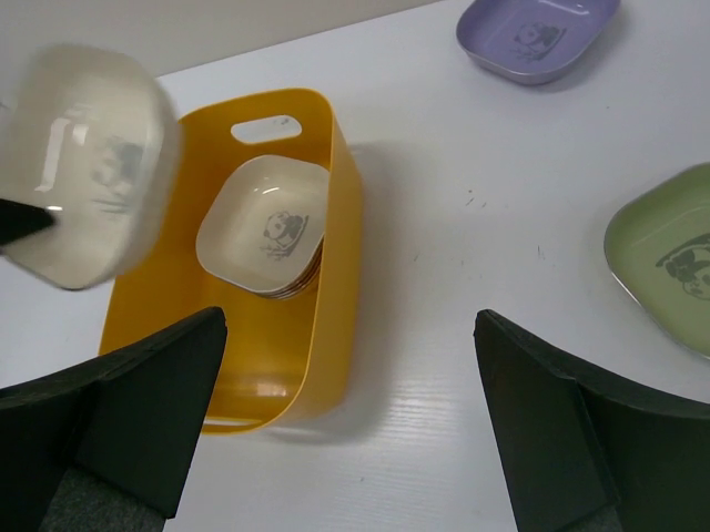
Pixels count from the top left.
Find the held plate. Give the pixel, then the depth in inches. Write "none" for anything that's not in the picture.
column 90, row 161, 11.6 inches
Is it the case that the surface at column 156, row 340 lies farther from the camera than the lavender plate? (yes/no)
Write "none" for anything that's not in the picture.
No
At which pixel can you see a green plate, and how far away, in inches? Write "none" for anything that's not in the picture.
column 671, row 255, 14.3 inches
Point to the bin. Write "none" for anything that's not in the picture.
column 338, row 222
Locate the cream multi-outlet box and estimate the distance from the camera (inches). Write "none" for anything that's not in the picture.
none
